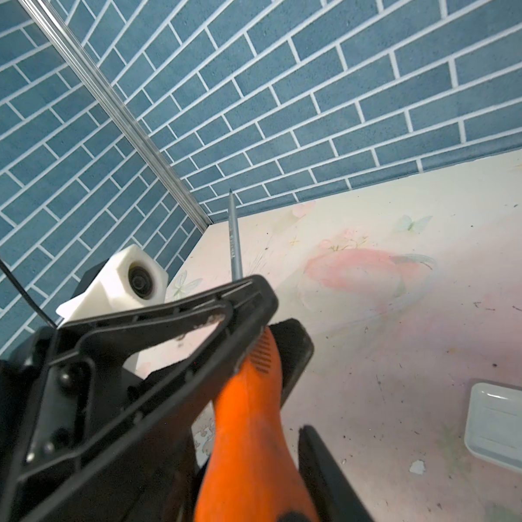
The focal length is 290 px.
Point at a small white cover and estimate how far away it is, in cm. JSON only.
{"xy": [500, 436], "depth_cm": 22.3}
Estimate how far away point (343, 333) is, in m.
0.36
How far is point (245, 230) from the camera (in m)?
0.69
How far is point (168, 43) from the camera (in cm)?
54.3
